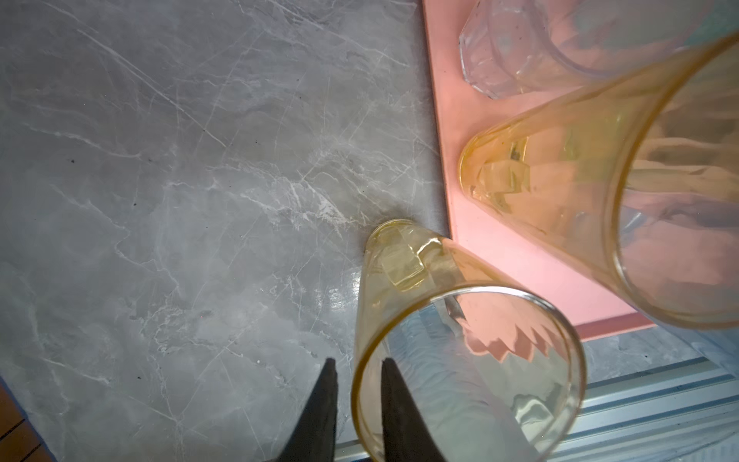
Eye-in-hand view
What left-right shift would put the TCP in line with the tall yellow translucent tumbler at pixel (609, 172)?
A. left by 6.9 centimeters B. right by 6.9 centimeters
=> B.
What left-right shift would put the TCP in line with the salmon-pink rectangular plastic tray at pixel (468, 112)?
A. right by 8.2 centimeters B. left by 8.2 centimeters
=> A.
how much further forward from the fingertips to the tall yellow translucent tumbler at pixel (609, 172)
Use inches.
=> 0.3 inches.
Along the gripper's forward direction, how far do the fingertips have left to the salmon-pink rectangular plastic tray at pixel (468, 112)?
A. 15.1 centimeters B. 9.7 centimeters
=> A.
